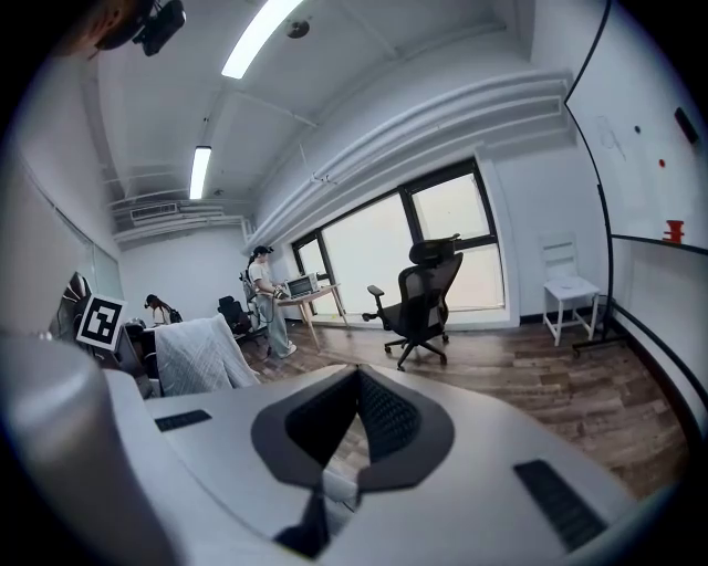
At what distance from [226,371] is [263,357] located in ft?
8.322

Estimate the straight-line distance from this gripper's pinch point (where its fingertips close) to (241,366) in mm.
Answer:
222

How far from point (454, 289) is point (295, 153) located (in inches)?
121.32

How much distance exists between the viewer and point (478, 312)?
1.674 m

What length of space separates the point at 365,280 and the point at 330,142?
2.039 m

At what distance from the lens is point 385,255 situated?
2.289 meters

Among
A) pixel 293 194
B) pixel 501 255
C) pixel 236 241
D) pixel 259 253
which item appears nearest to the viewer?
pixel 501 255

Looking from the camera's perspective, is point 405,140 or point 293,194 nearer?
point 405,140

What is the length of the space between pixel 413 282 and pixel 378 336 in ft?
4.277

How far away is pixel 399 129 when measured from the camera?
1121 millimetres

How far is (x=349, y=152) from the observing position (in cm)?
129.6

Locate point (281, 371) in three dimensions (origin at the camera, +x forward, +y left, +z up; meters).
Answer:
(1.734, 0.887, -1.042)

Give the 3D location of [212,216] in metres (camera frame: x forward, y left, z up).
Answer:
(2.690, 2.987, 1.402)

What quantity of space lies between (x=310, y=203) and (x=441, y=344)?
244.3 centimetres

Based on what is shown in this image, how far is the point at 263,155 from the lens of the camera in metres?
2.264

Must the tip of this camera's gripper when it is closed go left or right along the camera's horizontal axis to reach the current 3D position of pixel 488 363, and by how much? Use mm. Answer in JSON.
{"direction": "right", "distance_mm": 1026}

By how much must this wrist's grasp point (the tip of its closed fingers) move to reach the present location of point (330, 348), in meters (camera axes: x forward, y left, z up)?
(1.966, 0.340, -0.796)

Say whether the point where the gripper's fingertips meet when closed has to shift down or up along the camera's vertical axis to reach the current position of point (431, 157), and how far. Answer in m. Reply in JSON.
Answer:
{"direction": "up", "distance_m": 1.304}

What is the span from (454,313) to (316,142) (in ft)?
9.660

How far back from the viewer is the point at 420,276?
94.2 cm

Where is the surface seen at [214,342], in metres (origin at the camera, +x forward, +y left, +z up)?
(0.188, 0.204, -0.084)

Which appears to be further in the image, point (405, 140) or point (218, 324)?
point (405, 140)

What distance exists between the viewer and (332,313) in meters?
3.318

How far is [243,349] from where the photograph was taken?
267.8 cm

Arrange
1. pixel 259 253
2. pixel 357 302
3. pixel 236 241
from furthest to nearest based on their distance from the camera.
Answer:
pixel 236 241 > pixel 357 302 > pixel 259 253

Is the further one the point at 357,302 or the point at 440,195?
the point at 357,302

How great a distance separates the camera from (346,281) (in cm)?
285.8
